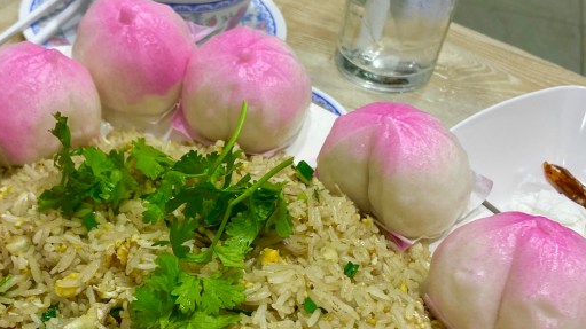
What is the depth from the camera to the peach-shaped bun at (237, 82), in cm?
35.2
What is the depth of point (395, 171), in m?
0.325
